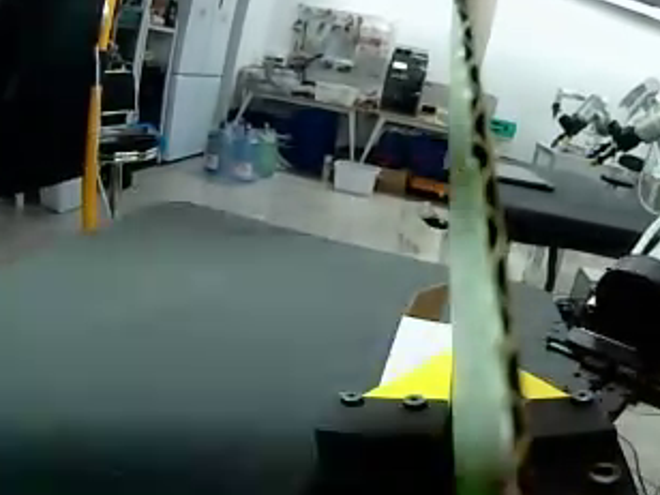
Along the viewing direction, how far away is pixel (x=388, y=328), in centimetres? 49.8
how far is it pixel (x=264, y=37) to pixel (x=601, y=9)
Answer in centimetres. 372.6
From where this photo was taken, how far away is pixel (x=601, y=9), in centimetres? 361.9
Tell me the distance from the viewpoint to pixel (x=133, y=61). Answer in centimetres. 321.6
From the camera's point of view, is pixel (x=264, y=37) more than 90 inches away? Yes
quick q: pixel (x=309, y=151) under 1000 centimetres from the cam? Yes
